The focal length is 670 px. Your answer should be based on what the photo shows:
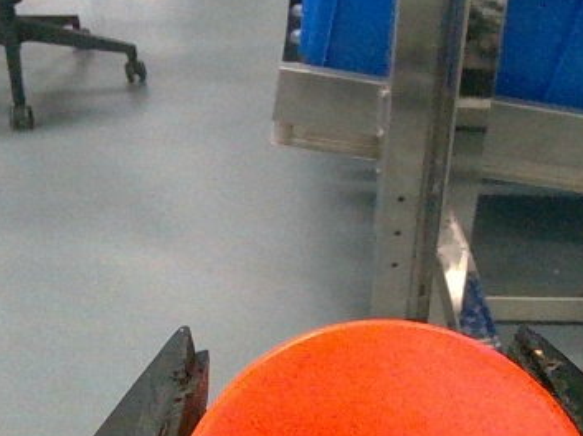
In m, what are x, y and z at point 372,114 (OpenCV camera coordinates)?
(0.100, -0.128, 0.816)

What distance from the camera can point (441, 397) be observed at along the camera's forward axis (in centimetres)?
7.0

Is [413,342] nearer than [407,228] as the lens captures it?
Yes

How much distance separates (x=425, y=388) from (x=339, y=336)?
11 millimetres

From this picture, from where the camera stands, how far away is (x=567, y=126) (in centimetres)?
82.0

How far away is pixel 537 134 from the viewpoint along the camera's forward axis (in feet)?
2.715

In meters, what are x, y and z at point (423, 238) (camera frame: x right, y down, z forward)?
(0.168, 0.026, 0.842)

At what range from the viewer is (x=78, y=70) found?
1.847m

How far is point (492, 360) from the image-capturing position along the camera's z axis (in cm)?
7.3

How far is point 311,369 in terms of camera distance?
2.86 inches

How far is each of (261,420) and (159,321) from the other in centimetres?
92.6

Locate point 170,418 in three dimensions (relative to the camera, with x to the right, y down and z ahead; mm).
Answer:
(-13, 22, 72)

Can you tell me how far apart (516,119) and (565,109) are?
6.6 cm

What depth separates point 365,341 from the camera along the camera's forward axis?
7.4 cm

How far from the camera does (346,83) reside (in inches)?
31.36

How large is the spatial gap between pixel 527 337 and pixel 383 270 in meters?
0.791

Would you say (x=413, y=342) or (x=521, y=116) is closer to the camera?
(x=413, y=342)

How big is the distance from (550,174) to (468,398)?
0.856 meters

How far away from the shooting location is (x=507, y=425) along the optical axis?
0.067 metres

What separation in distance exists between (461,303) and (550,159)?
0.273 meters
